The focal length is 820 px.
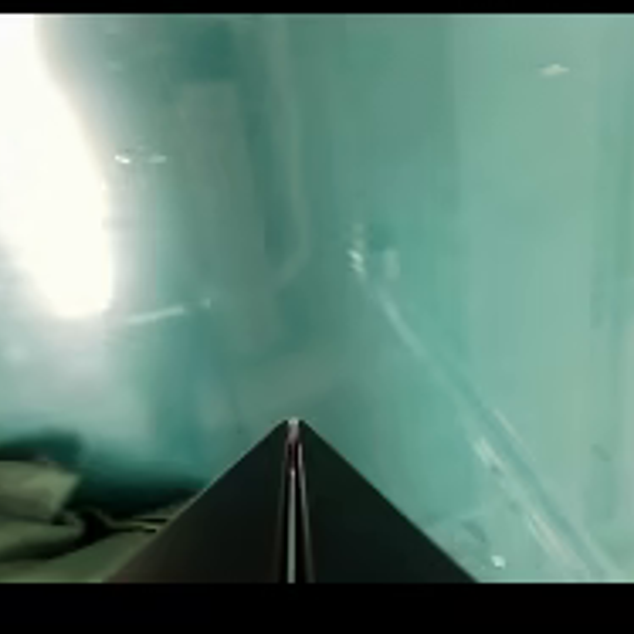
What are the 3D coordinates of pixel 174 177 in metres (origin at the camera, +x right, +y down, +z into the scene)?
(-0.057, -0.056, 0.323)

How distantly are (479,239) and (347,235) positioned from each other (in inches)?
2.41

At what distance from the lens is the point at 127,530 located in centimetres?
39.6

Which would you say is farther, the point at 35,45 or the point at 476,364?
the point at 476,364

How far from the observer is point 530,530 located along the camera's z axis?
47.1 cm

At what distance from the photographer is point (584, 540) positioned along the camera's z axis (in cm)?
48.6

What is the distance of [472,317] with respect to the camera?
387 millimetres

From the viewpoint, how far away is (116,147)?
0.31m

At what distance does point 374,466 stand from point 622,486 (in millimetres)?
153

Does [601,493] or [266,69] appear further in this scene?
[601,493]

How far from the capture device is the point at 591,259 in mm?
385

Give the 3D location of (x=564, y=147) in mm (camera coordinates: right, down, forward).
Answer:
(106, -73, 353)

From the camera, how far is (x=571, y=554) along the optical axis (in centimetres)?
48.9

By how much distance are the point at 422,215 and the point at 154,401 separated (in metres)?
0.15

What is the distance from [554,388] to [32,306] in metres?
0.26

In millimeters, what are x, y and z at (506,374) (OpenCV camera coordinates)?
(95, 29, 409)

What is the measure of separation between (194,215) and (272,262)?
4.0 cm

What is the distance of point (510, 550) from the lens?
0.48m

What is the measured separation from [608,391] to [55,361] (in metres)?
0.28

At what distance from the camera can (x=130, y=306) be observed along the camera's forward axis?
1.137ft
